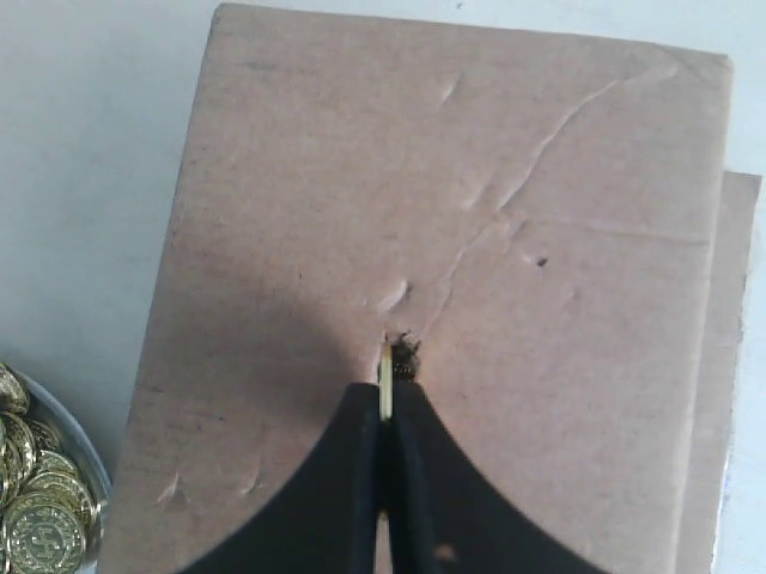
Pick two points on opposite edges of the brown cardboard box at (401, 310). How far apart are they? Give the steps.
True span: about 13.5 cm
Endpoints: (157, 288), (701, 337)
Apparent span = sqrt((701 - 157)^2 + (337 - 288)^2) = 546 px
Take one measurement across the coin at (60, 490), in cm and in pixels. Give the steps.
True span: about 3.1 cm
Endpoints: (35, 476), (95, 511)
Apparent span = sqrt((95 - 35)^2 + (511 - 476)^2) = 69 px
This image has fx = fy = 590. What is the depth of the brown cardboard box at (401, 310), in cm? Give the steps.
Distance from the camera = focal length * true span / apparent span = 590 * 13.5 / 546 = 14.6 cm
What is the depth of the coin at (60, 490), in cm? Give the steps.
Distance from the camera = focal length * true span / apparent span = 590 * 3.1 / 69 = 26.5 cm
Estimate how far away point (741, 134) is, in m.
0.248
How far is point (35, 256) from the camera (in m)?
0.283
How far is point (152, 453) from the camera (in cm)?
15.0
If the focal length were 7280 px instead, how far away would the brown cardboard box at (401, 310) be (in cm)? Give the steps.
Distance from the camera = focal length * true span / apparent span = 7280 * 13.5 / 546 = 180.0 cm
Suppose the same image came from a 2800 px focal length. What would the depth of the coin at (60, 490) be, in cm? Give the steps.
Distance from the camera = focal length * true span / apparent span = 2800 * 3.1 / 69 = 125.8 cm
